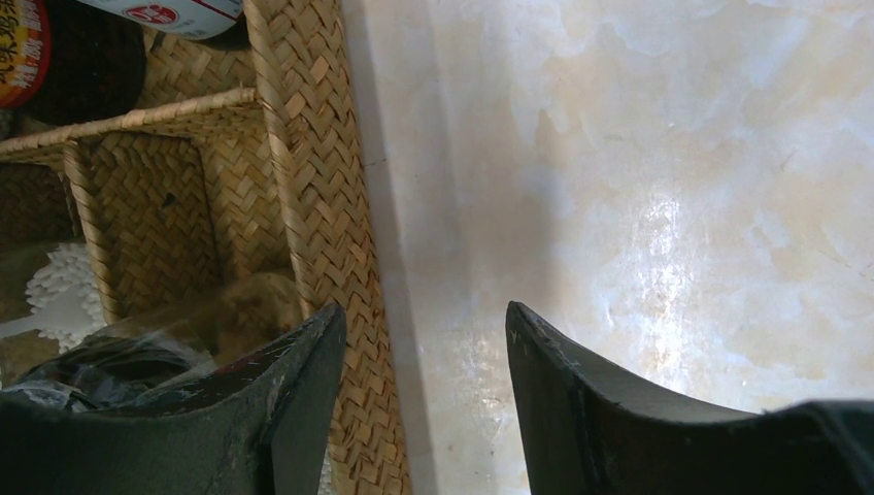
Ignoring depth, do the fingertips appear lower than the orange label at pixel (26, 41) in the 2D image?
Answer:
yes
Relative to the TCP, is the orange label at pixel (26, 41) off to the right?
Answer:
no
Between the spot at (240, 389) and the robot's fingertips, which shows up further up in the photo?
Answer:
the robot's fingertips
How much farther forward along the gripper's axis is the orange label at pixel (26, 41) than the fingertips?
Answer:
0.080 m
